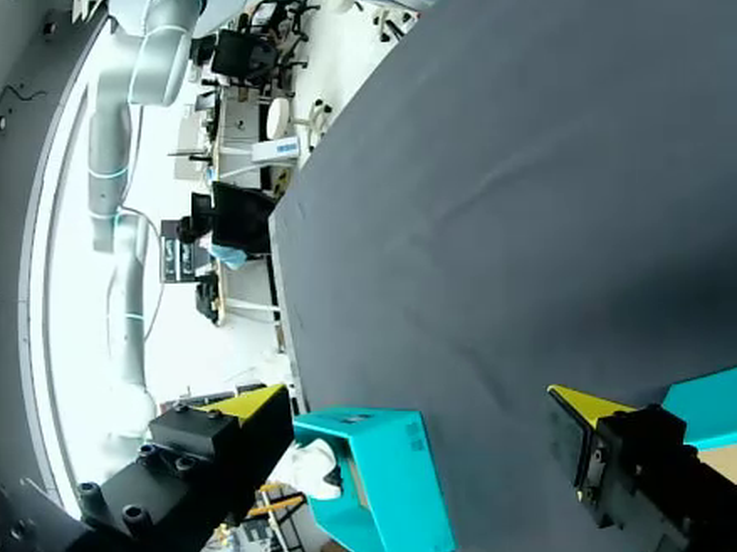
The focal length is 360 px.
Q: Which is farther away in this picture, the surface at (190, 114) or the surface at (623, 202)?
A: The surface at (190, 114)
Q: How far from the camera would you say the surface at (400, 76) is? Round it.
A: 57 cm
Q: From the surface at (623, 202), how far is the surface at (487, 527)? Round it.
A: 52 cm
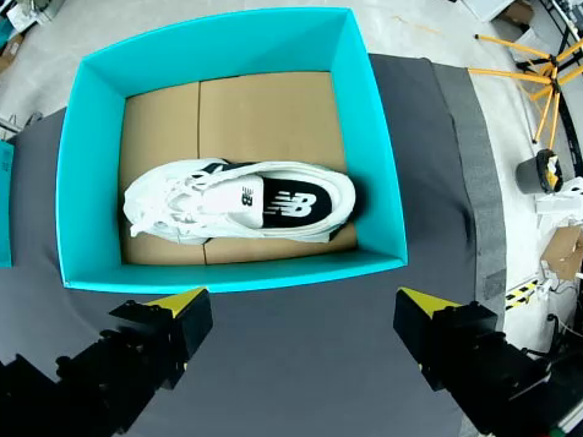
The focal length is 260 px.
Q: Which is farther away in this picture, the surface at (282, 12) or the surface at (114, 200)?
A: The surface at (114, 200)
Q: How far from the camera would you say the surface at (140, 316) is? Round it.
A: 7 cm
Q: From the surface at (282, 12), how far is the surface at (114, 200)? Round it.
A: 35 cm
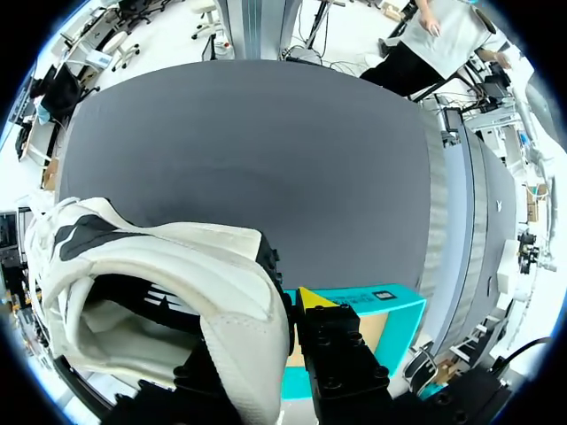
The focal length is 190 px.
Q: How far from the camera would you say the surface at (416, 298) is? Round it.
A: 35 cm
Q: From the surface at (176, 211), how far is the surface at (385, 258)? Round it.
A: 58 cm
